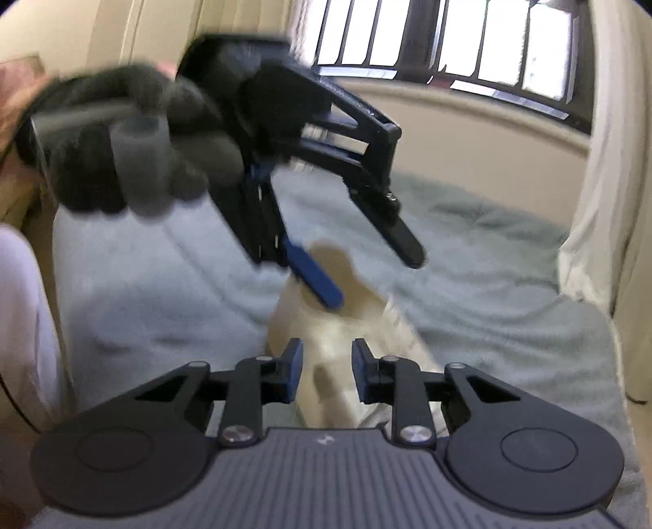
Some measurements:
Q: How far is the point at <252, 243> from me, looking through this camera in centimetres? A rough figure will do. Answer in a sentence.
A: The point at <252, 243> is at a depth of 20 cm.
Q: The point at <514, 215> nearer to the lens than the point at <418, 449>? Return a boolean.
A: false
Q: Now find how far the point at <248, 274> is from the point at <494, 307>. (Unit: centimetres) A rough figure will do. Answer in a sentence.
A: Measured point to point, the point at <494, 307> and the point at <248, 274> are 32 cm apart.
Q: The point at <248, 274> is how far from the camera in centimetres? A rough figure will do. Answer in a sentence.
A: The distance from the camera to the point at <248, 274> is 36 cm.
Q: Camera-to-point at <494, 307> range in centimetres? A rough figure will do. Answer in a sentence.
A: The distance from the camera to the point at <494, 307> is 36 cm.
Q: Which object, the point at <537, 282> or the point at <191, 272>, has more distance to the camera? Answer in a sentence.
A: Of the point at <537, 282> and the point at <191, 272>, the one with the larger depth is the point at <537, 282>.
